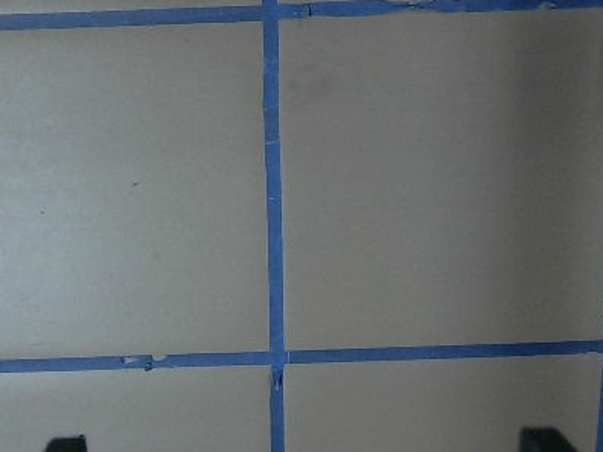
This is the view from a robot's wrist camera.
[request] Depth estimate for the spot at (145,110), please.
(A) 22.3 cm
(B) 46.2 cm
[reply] (B)
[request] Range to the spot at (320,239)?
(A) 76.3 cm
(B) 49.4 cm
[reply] (B)
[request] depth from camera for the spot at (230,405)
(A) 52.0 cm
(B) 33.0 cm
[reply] (A)
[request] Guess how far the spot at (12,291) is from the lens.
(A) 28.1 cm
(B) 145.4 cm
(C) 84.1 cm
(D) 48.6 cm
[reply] (D)
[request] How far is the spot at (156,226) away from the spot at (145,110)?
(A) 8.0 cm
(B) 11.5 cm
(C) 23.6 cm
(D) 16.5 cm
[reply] (A)
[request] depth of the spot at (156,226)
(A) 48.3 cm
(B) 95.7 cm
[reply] (A)
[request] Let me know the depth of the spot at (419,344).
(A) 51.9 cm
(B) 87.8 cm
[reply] (A)
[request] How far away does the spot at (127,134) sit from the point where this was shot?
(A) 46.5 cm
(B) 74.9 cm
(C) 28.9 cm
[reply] (A)
